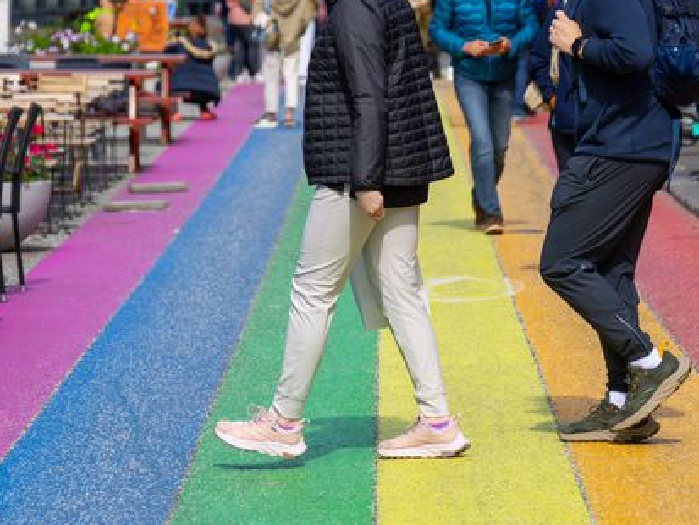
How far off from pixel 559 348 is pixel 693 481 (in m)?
2.91

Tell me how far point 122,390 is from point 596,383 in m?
1.94

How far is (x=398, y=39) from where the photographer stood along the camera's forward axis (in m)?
7.79

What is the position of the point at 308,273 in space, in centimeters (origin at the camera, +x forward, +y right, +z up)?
(789, -14, -4)

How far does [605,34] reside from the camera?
8016 millimetres

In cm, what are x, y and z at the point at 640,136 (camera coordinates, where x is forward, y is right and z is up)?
(807, 100, 43)

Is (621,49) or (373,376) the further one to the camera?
(373,376)

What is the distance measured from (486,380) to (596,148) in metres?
1.93

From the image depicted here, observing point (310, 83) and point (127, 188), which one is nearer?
point (310, 83)

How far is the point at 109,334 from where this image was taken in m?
11.3

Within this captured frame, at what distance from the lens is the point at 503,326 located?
11330mm

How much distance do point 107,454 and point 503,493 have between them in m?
1.57

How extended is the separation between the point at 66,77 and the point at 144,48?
6209mm

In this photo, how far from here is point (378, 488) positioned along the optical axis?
7664 millimetres

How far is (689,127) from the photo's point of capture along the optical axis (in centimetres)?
2212

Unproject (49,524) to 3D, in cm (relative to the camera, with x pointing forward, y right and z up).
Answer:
(728, -92, -80)

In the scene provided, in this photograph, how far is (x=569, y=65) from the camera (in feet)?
27.3

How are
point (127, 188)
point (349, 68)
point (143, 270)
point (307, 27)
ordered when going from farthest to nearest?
point (307, 27), point (127, 188), point (143, 270), point (349, 68)

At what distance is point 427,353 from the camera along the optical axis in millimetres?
8003

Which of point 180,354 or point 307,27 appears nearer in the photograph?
point 180,354

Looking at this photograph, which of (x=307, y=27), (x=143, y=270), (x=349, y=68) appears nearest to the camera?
(x=349, y=68)

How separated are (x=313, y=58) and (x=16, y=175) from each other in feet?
18.5

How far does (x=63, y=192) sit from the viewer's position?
17.2 metres
